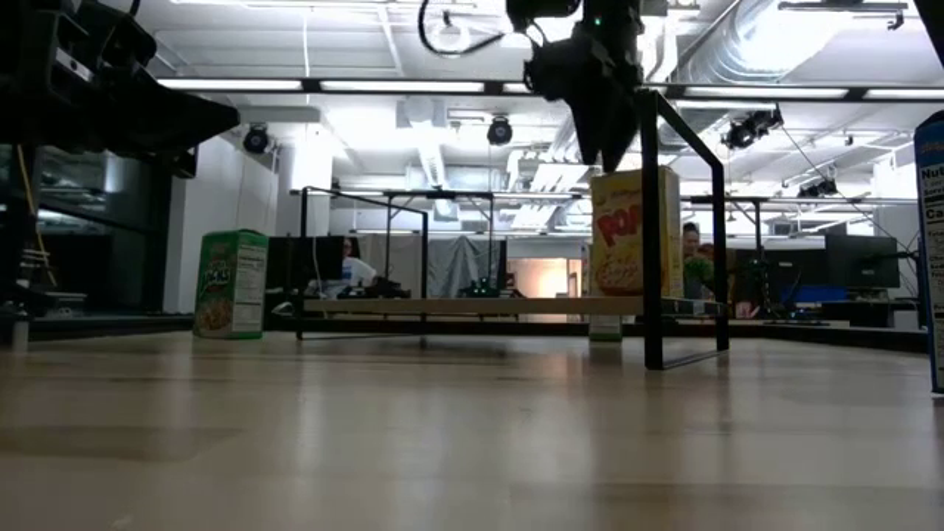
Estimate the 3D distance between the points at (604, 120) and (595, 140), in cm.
2.0
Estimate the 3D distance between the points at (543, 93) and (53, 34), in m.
0.411
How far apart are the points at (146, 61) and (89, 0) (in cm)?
5.4
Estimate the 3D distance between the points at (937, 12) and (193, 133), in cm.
63.1
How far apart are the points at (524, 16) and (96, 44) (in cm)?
37.9
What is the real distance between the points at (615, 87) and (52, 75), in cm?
41.6
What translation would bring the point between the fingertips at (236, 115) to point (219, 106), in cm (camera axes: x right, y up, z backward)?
-1.1, 0.5, 0.7
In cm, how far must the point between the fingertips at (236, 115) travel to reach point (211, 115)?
1.8
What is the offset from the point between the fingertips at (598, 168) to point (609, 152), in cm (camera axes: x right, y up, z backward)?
1.6, 2.0, -1.4
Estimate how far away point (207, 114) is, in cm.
38.3
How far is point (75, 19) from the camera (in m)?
0.315
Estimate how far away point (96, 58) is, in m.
0.364
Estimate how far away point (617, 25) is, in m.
0.454
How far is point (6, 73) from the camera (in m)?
0.365
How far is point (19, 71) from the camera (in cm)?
29.4
